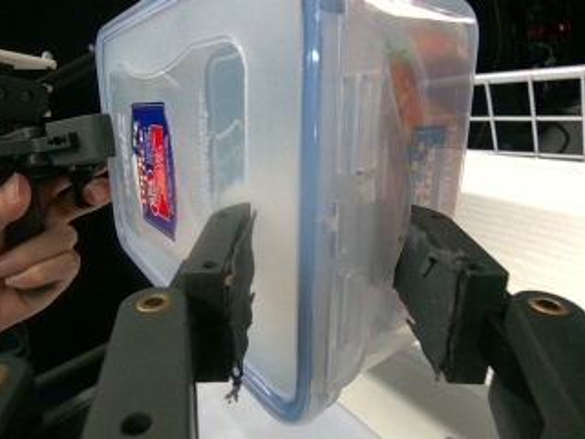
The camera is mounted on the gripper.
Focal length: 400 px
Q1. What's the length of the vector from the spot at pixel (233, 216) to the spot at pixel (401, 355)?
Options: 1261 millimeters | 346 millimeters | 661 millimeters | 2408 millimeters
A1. 346 millimeters

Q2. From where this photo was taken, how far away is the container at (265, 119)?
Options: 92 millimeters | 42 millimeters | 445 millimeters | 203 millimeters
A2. 92 millimeters

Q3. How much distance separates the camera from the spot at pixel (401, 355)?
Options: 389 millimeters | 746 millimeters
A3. 389 millimeters

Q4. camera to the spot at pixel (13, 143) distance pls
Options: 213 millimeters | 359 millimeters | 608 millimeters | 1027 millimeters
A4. 213 millimeters

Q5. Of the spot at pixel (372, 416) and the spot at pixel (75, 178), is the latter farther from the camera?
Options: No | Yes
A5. No

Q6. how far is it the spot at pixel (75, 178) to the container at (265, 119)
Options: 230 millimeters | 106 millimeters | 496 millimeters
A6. 230 millimeters

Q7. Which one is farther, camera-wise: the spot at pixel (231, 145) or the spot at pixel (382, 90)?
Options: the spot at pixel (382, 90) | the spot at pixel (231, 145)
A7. the spot at pixel (231, 145)

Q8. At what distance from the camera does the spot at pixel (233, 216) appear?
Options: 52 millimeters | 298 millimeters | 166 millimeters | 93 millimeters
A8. 93 millimeters

